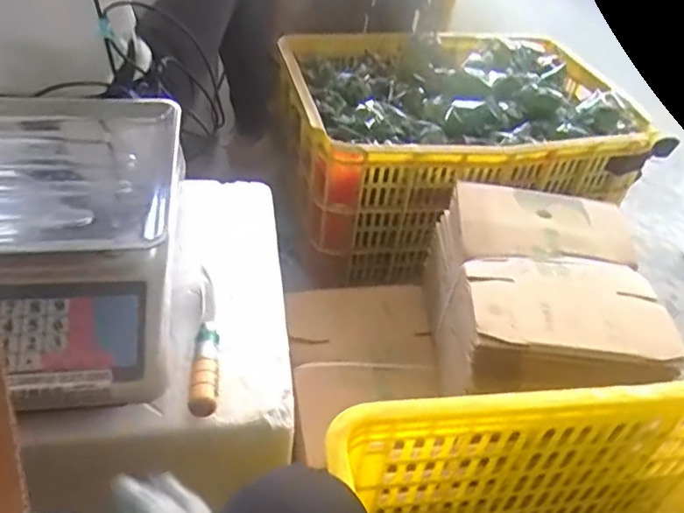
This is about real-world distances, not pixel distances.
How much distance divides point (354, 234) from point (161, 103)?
0.43 metres

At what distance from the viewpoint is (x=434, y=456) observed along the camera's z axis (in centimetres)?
58.7

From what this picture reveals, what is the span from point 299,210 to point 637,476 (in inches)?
26.16

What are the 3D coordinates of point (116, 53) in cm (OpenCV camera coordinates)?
(-31.4, -28.2, 83.5)

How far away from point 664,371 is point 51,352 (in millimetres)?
579

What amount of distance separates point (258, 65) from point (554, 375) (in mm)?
973

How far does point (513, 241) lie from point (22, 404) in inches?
21.43

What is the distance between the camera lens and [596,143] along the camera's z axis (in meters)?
0.97

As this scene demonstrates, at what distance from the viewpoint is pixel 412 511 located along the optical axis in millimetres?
657

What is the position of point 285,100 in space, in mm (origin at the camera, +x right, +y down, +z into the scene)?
(-109, -298, 1145)

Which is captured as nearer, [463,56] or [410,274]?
[410,274]

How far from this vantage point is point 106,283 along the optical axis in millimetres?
511

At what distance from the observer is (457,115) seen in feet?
3.29

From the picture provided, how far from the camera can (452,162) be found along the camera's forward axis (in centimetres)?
92.6

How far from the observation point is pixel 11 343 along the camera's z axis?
47.7 centimetres

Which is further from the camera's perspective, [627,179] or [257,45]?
[257,45]

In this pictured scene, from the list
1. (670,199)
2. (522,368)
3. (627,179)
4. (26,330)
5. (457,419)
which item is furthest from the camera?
(670,199)

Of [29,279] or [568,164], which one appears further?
[568,164]

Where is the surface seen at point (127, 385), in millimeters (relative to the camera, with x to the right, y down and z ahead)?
(-171, 103, 478)

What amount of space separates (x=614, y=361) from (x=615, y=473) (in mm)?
155

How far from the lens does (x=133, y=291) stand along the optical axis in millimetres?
510

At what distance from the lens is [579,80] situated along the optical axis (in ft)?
3.88

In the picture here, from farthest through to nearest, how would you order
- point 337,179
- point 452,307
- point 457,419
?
point 337,179, point 452,307, point 457,419
